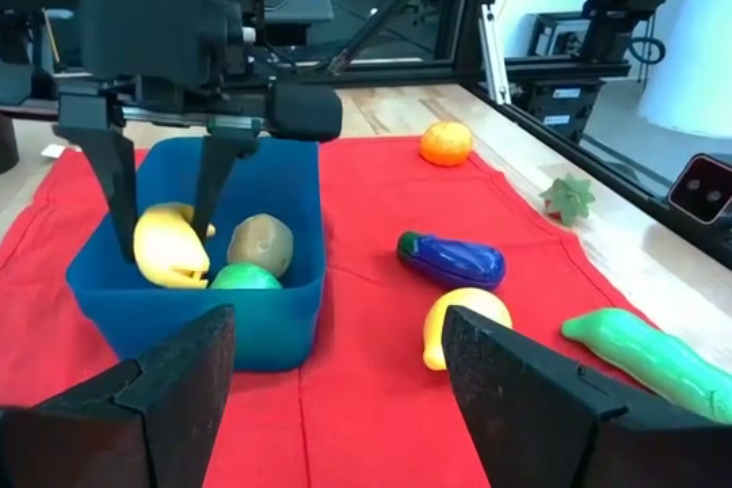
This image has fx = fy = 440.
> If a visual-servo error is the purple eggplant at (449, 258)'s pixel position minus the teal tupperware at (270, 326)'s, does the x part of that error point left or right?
right
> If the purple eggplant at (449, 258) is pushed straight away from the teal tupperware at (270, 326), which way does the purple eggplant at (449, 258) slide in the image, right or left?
right
